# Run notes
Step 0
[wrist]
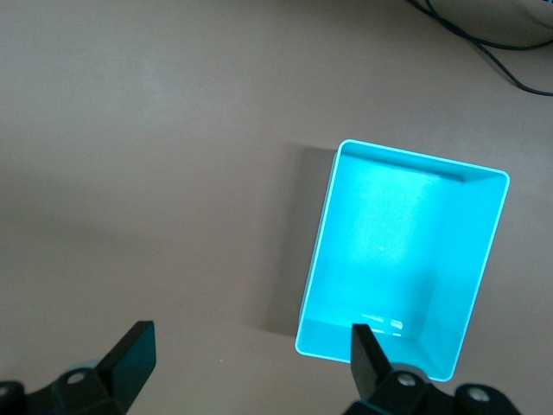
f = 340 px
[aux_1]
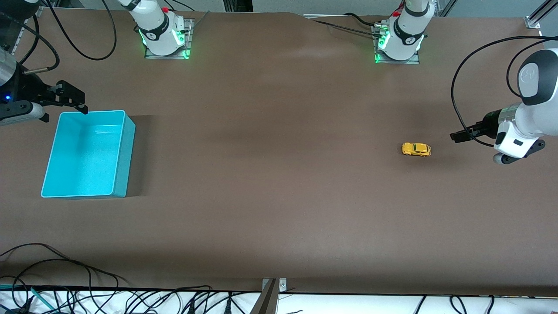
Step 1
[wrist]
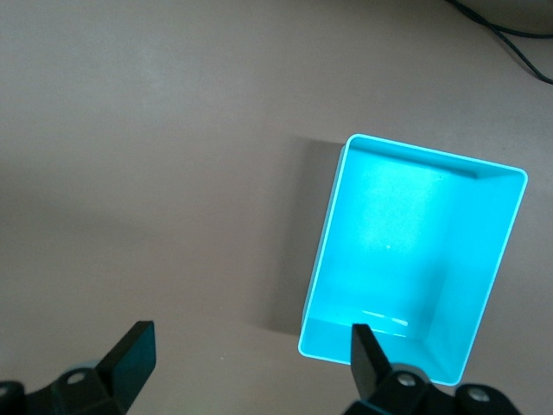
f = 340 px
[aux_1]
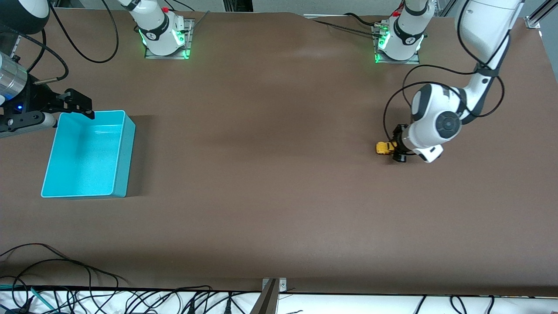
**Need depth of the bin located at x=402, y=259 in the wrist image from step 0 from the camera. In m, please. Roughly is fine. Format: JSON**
{"value_m": 0.58}

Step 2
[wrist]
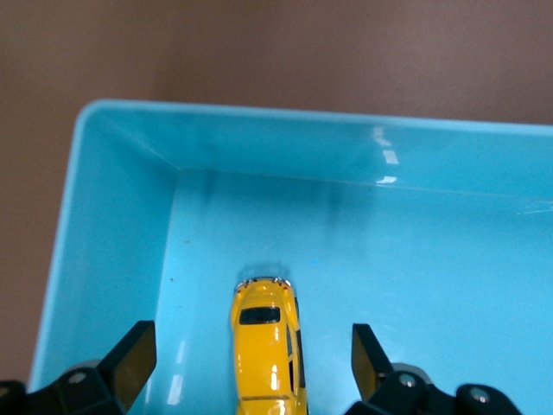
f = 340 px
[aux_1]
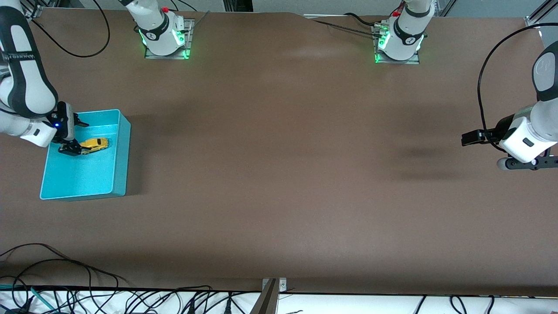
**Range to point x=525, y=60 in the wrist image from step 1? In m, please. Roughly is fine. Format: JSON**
{"value_m": 0.50}

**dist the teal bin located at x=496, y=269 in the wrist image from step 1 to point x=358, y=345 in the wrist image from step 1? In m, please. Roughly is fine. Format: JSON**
{"value_m": 0.40}

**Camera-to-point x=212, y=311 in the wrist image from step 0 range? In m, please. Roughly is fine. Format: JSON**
{"value_m": 0.60}

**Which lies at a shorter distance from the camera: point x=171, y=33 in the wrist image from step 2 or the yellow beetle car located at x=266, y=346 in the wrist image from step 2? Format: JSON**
{"value": "yellow beetle car located at x=266, y=346 in the wrist image from step 2"}

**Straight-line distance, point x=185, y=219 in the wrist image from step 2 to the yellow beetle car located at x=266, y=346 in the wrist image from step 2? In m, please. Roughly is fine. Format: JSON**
{"value_m": 0.12}

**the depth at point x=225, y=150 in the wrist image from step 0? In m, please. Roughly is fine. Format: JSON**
{"value_m": 0.56}

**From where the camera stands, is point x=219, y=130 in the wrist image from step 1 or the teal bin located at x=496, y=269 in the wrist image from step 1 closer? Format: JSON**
{"value": "teal bin located at x=496, y=269 in the wrist image from step 1"}

